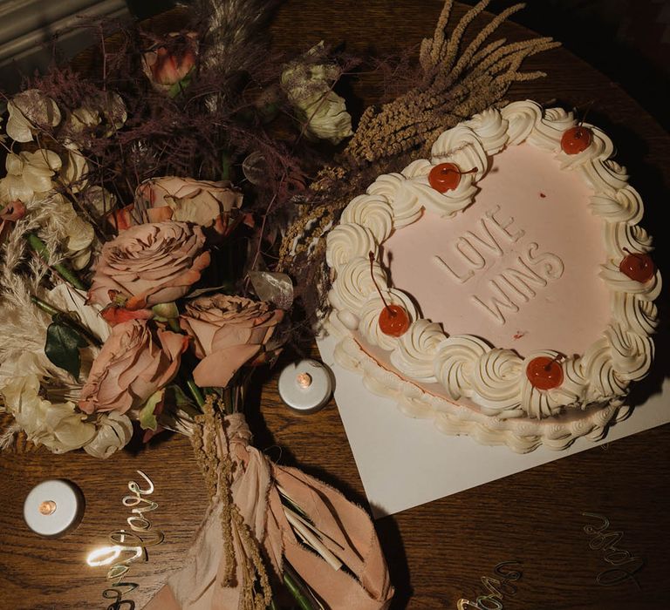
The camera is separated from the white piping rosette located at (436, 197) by 70.1 centimetres.
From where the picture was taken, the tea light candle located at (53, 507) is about 68.1 centimetres away.
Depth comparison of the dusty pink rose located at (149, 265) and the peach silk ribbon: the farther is the peach silk ribbon.
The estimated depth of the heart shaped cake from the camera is 69.4 centimetres.
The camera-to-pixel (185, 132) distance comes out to 61.9 centimetres.
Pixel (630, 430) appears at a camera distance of 72.9 centimetres.
